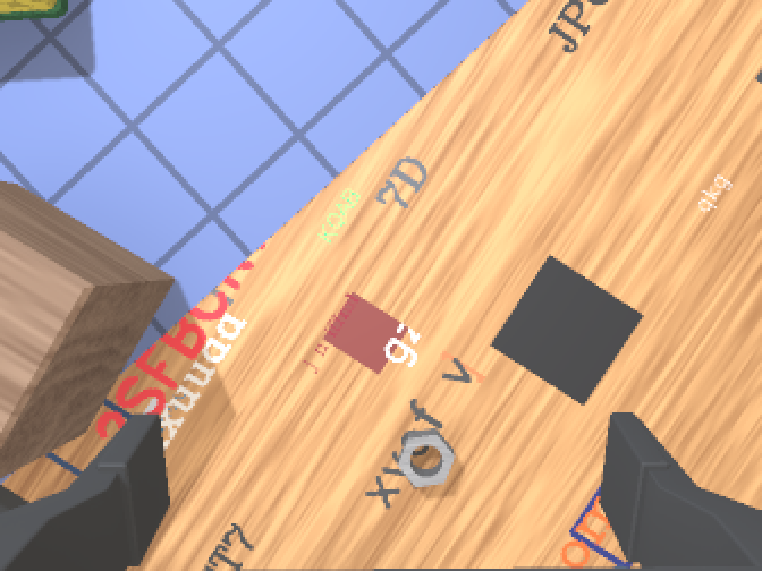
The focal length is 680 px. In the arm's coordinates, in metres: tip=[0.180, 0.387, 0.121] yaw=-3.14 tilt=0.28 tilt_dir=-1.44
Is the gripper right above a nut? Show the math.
Nut: pixel (434, 472)
Going straight down, the gripper lands at: (396, 390)
Offset right in the picture ≈ 0.013 m
Offset up in the picture ≈ -0.025 m
Picture right, in the arm's axes = (cos(yaw), sin(yaw)) = (cos(-3.14), sin(-3.14)) = (-1.000, -0.002)
Picture up, in the arm's axes = (-sin(yaw), cos(yaw)) = (0.002, -1.000)
Move = offset right × picture right + offset up × picture up = 0.013 × (-1.000, -0.002) + (-0.025) × (0.002, -1.000) = (-0.013, 0.025) m
New position = tip + move = (0.180, 0.387) + (-0.013, 0.025) = (0.167, 0.412) m
Length of the move = √((-0.013)² + 0.025²) = 0.028 m
Lined up (within 0.02 m)? 0.028 ≥ 0.02, so no
